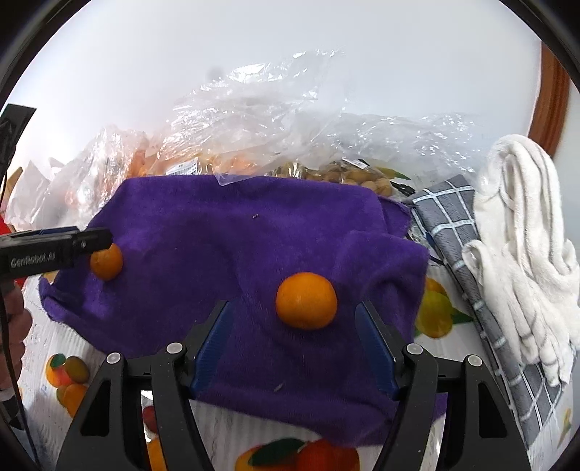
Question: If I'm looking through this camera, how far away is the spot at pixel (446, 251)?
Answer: 0.181 m

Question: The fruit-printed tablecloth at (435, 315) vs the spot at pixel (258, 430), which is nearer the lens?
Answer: the spot at pixel (258, 430)

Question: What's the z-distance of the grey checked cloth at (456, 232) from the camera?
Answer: 0.187 m

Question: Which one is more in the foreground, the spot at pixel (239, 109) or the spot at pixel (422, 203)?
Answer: the spot at pixel (422, 203)

